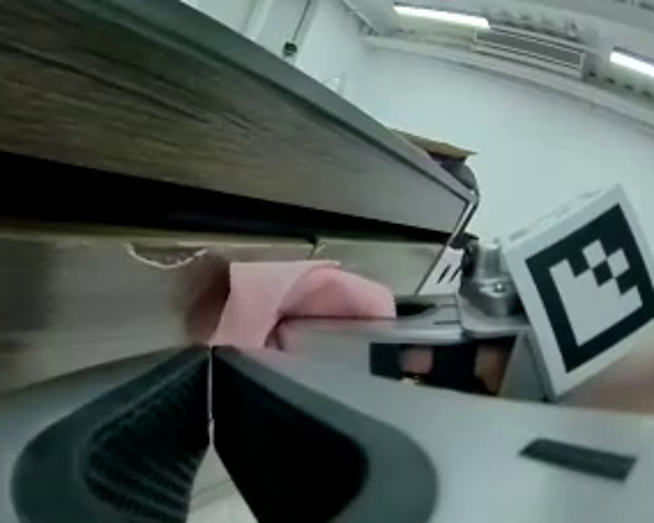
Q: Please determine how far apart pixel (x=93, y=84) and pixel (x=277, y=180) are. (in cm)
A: about 10.7 cm
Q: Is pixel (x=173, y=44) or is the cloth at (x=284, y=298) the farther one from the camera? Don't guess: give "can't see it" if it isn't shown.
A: the cloth at (x=284, y=298)
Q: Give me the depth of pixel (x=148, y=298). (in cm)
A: about 15.8 cm
